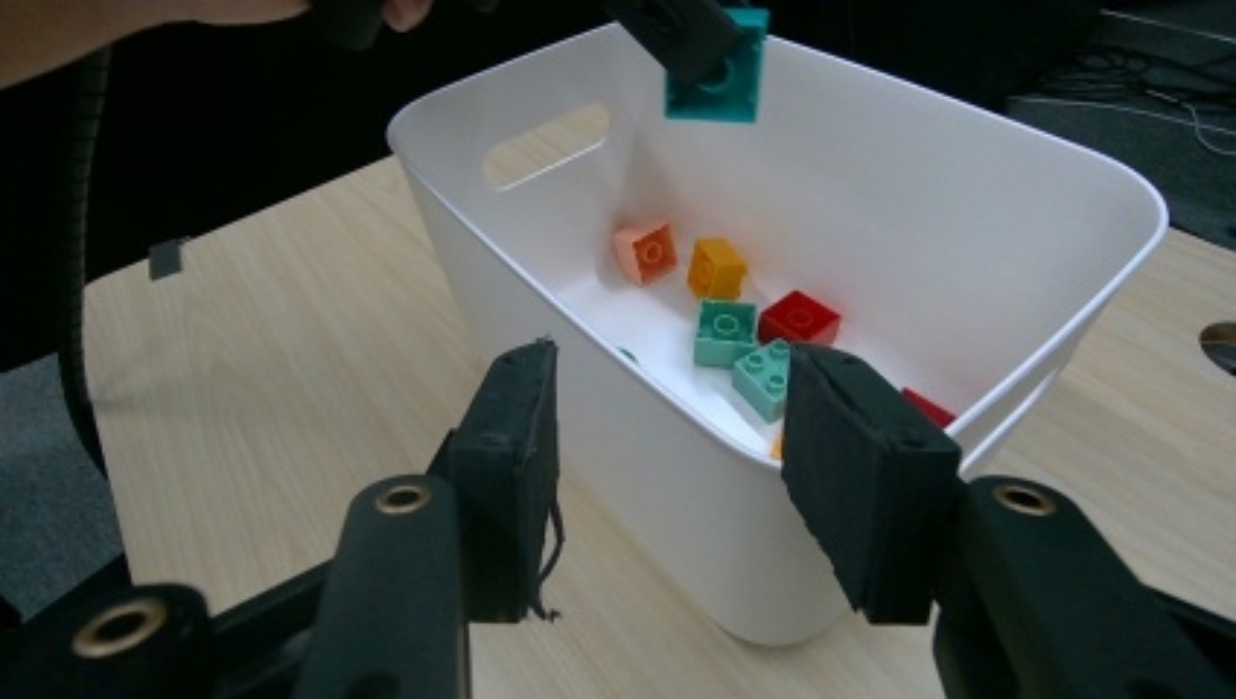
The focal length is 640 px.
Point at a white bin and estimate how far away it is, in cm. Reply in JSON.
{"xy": [966, 231], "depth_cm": 26.5}
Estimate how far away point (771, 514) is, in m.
0.17
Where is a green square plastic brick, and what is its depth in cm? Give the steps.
Pixel: (762, 371)
Edge pixels: (760, 350), (760, 412)
Size in the image = 412 - 350 = 62 px
Real size: about 3.1 cm
Depth = focal length * real size / size in the image = 640 * 3.1 / 62 = 32.0 cm
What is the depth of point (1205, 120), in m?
1.58
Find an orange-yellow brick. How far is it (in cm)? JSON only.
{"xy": [718, 266], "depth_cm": 36.3}
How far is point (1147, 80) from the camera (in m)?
1.72
